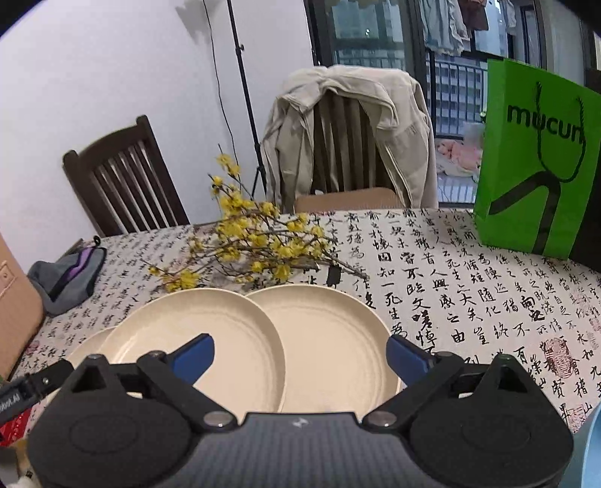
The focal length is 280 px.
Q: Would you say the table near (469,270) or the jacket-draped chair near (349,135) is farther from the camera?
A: Looks like the jacket-draped chair.
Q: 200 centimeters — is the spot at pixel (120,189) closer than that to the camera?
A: Yes.
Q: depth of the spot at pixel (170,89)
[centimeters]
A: It's about 98.4 centimeters away.
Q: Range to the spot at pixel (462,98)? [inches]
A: It's about 103.3 inches away.
